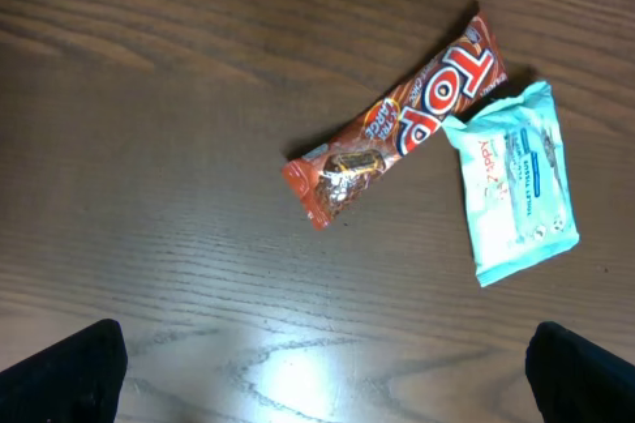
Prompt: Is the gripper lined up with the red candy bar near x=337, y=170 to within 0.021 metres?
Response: No.

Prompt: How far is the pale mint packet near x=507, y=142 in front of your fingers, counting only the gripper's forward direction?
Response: I'd say 0.195 metres.

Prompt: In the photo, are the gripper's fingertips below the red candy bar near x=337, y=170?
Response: Yes.

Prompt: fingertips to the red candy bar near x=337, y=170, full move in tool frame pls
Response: It's 0.009 metres to the right, 0.037 metres down and 0.190 metres forward in the gripper's frame.

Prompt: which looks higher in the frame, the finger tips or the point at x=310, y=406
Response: The finger tips are higher in the frame.

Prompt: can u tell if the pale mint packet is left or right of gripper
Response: Looks like right.

